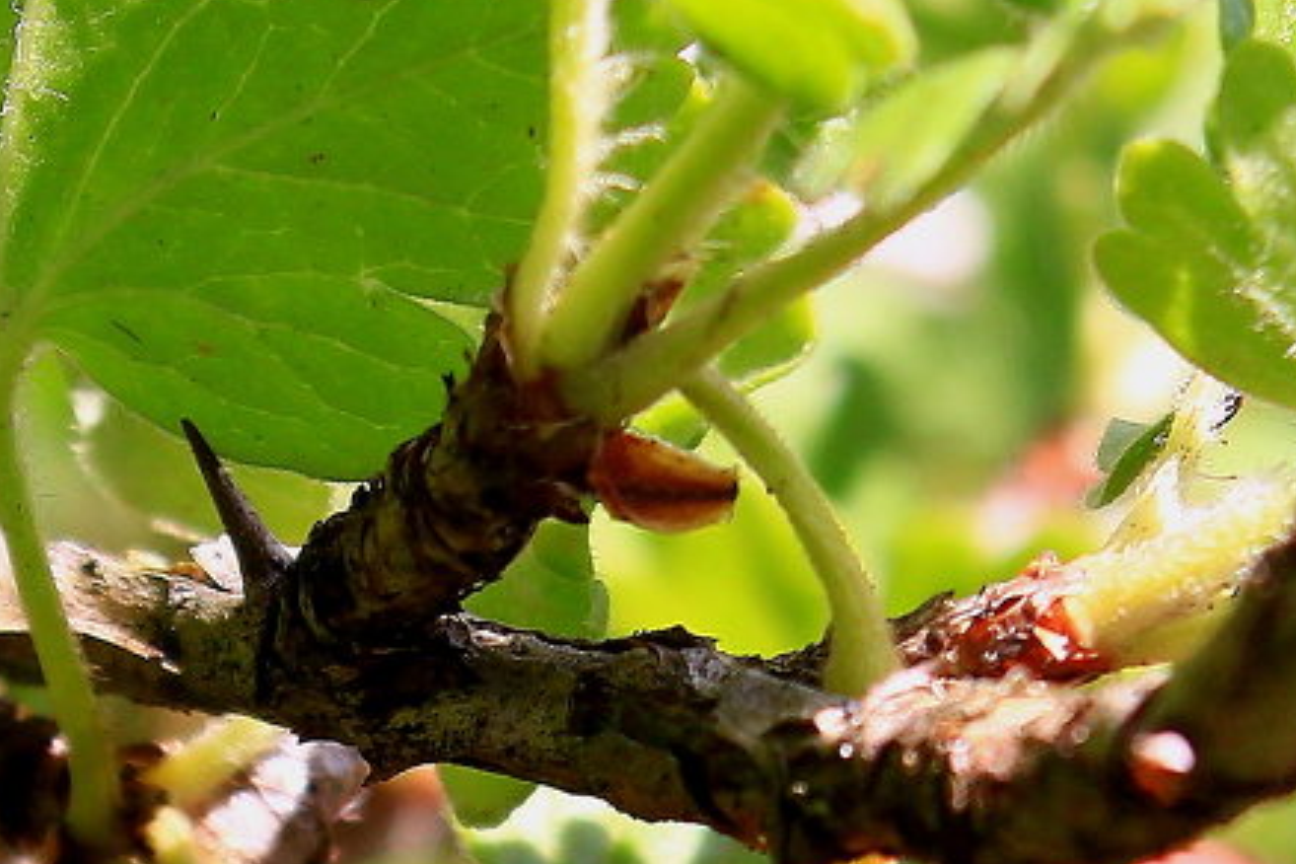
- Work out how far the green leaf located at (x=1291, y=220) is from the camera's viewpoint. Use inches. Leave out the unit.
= 3.8
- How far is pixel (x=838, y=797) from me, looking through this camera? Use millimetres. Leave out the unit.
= 95
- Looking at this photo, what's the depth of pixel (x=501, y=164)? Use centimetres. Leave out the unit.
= 10.9
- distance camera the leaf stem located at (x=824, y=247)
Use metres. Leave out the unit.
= 0.093
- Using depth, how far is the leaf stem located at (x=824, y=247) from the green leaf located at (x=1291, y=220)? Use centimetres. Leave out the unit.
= 1.1
